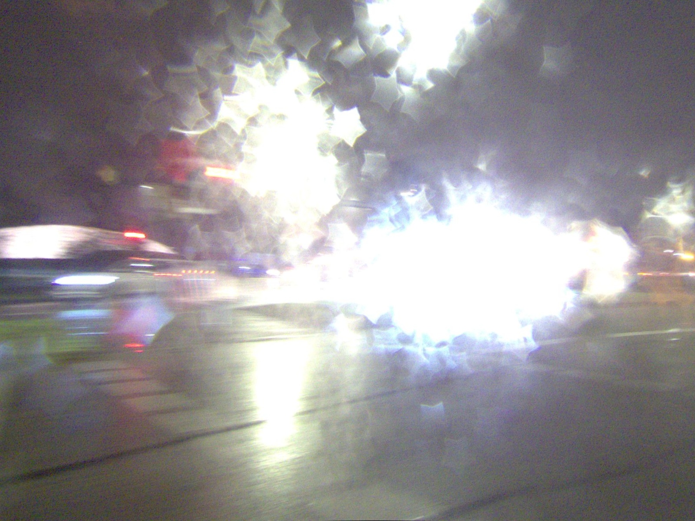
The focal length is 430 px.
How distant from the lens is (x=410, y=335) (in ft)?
25.9

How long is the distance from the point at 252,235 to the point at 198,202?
61.8 m

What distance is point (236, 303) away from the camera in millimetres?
13963

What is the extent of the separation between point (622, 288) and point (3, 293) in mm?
26556

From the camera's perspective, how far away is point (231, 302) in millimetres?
14162

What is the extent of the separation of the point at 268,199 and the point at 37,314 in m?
52.8

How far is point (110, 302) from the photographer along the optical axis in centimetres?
1518

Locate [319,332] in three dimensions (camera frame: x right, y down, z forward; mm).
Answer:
(-528, 1341, 8291)

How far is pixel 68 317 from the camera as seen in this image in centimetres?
1035

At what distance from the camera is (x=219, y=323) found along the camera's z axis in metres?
9.40

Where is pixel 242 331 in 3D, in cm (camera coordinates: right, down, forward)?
(-201, 132, 839)

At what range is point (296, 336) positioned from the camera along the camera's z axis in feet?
25.9

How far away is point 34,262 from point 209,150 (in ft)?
228

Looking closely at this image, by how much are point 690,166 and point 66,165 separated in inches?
2983

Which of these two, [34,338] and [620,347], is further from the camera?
[34,338]

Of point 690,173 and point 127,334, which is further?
point 690,173

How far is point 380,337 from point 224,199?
12.8ft

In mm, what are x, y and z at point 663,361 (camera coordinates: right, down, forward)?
(4624, 1428, 5934)

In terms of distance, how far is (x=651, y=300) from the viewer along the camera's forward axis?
1401 centimetres

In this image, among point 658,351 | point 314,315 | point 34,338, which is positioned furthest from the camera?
point 314,315

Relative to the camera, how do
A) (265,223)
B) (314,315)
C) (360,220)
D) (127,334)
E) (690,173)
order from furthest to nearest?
1. (265,223)
2. (690,173)
3. (360,220)
4. (314,315)
5. (127,334)

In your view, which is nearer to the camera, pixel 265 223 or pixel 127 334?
pixel 127 334

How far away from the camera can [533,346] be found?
698 cm
